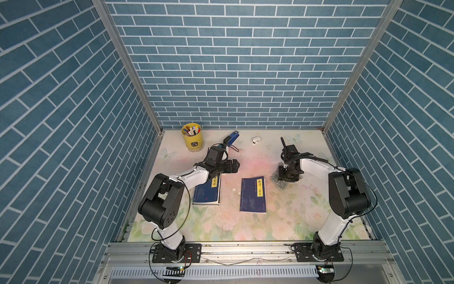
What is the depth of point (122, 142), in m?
0.87
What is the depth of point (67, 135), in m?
0.58
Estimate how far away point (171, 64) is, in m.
0.91
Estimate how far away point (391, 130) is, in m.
0.74
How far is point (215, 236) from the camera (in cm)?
80.1
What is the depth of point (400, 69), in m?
0.70
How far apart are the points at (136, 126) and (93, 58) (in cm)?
38.9
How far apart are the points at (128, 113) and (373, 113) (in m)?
1.23
